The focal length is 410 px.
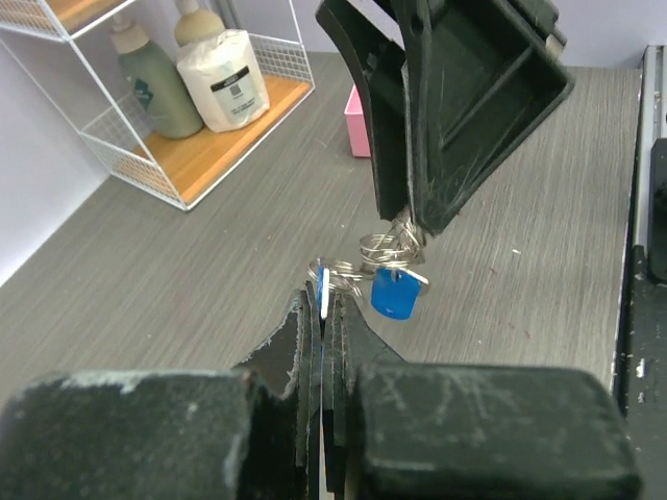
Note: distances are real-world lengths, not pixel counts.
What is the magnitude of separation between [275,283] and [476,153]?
12.55 inches

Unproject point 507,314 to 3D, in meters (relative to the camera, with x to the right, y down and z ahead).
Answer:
(0.162, 0.058, 0.384)

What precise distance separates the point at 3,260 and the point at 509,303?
2.099 ft

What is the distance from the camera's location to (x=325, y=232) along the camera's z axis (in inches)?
19.20

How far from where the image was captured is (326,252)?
1.539 ft

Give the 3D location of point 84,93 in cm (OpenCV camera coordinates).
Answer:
(-36.5, -23.2, 59.1)

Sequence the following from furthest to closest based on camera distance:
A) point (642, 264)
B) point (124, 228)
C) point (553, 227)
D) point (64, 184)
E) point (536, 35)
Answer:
1. point (64, 184)
2. point (124, 228)
3. point (553, 227)
4. point (642, 264)
5. point (536, 35)

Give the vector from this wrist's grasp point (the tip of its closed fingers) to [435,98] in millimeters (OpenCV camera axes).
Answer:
(44, -80, 15)

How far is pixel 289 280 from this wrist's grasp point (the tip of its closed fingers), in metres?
0.310

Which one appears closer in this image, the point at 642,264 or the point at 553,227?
the point at 642,264

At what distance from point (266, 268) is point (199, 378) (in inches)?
17.44

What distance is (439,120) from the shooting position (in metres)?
0.167

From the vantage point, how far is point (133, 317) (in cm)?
46.6

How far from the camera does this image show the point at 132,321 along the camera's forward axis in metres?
0.463

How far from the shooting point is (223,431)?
31mm

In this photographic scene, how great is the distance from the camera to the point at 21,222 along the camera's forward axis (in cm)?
56.2

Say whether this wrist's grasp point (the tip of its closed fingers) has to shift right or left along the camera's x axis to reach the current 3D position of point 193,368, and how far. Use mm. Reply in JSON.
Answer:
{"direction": "left", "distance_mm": 140}

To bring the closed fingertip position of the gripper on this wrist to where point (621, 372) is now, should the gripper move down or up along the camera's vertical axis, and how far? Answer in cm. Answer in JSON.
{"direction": "down", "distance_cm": 8.1}

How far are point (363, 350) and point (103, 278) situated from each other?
51.6 centimetres

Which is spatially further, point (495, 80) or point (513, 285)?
point (513, 285)

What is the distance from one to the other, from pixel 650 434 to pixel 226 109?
1.967 feet

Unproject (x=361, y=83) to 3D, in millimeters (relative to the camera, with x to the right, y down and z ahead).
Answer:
(14, -89, 215)

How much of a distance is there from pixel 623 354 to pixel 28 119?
0.734 m

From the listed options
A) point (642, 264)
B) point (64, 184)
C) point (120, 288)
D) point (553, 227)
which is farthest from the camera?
point (64, 184)

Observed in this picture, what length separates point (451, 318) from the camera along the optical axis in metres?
0.392

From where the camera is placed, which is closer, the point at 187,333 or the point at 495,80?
the point at 495,80

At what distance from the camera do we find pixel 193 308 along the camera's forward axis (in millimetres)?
457
